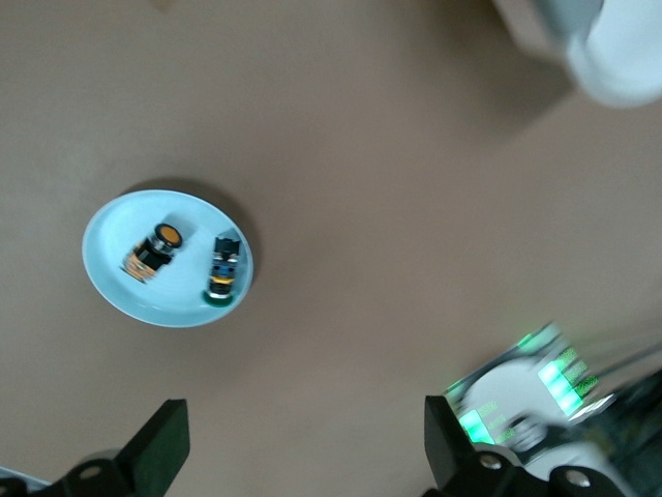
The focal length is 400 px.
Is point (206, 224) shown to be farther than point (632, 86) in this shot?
Yes

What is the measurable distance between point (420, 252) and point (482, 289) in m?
0.12

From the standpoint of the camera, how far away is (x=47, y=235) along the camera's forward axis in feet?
1.47

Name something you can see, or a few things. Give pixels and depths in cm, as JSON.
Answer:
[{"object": "orange cap", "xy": [169, 235], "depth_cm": 44.1}]

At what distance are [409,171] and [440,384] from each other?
376 millimetres

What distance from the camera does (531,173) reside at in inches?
18.76

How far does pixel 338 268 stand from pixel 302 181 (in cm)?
12.6

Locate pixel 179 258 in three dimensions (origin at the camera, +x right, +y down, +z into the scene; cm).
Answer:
(-18.6, 0.6, 48.0)

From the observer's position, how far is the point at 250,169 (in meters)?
0.44

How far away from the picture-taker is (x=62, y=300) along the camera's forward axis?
49.3 cm

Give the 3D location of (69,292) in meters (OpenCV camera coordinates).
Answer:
(-0.325, 0.048, 0.488)

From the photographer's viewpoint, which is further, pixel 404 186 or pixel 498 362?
pixel 498 362

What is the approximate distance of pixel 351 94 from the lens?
408 mm

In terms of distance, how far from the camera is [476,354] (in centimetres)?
62.7

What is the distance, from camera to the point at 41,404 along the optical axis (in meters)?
0.57

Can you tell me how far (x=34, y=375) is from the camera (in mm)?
546

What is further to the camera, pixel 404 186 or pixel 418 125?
pixel 404 186

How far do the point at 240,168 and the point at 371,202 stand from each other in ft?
0.51
